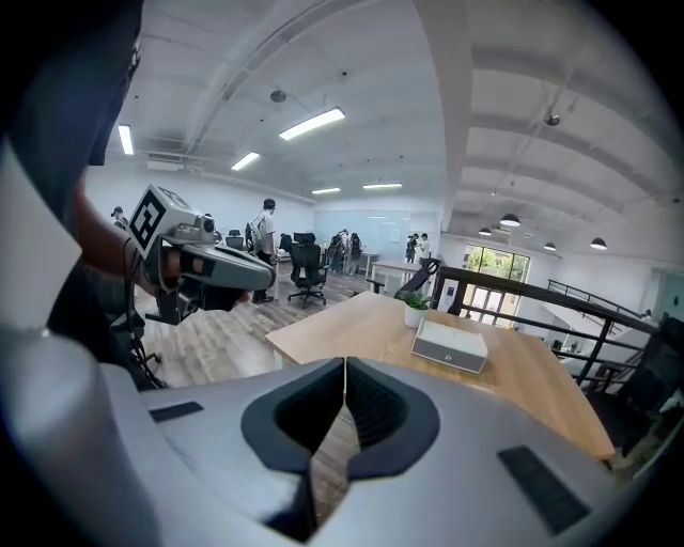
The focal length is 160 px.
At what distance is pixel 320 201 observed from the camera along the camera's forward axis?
19.692ft

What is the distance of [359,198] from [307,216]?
216.5cm

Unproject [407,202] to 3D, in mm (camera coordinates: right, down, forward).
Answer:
(2077, -2444, 4682)

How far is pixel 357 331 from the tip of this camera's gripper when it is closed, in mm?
547

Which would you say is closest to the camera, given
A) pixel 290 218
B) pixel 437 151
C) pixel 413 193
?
pixel 437 151

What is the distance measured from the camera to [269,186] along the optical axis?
4.767 m

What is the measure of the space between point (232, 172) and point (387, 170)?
15.419 feet

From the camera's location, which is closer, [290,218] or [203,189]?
[203,189]

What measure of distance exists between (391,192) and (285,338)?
561.7 centimetres

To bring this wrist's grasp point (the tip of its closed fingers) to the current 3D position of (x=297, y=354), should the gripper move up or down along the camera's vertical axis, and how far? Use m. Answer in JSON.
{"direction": "down", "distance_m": 0.180}

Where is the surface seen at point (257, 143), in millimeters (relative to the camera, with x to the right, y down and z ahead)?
(-2137, -3362, 3031)

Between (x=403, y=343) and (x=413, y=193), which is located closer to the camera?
(x=403, y=343)

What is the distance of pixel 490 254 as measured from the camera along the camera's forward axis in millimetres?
4638

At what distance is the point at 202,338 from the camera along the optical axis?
1381 millimetres

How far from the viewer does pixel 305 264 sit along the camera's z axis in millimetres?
2349

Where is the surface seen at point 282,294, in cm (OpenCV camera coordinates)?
(-112.5, 29.6, 289.3)

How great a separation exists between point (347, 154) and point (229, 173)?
3.548 metres

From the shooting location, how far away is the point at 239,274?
14.8cm

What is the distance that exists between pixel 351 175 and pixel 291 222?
2684 mm

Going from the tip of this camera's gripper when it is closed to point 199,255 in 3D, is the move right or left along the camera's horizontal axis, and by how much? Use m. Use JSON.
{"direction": "left", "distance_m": 0.136}

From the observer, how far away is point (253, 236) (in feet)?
6.837

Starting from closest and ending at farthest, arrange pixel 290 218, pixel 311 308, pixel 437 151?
pixel 311 308
pixel 437 151
pixel 290 218

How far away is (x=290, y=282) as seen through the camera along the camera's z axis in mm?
3623

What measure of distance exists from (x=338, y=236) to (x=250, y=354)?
400.7cm

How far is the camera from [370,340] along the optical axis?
576 millimetres

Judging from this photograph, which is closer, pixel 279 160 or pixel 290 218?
pixel 279 160

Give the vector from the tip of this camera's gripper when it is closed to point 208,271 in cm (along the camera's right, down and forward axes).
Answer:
(-12.6, -6.0, 2.7)
